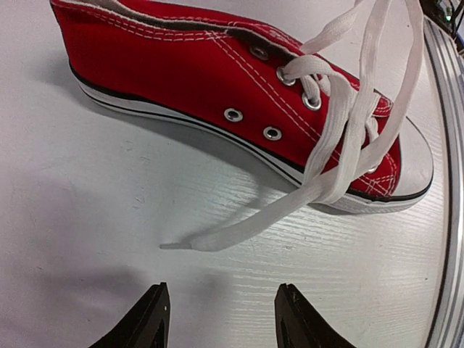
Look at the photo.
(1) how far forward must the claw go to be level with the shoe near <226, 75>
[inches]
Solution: 1.4
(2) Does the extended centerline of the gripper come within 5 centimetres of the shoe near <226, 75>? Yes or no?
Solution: no
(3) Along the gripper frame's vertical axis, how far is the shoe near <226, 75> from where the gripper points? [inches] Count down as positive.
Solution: -3.2
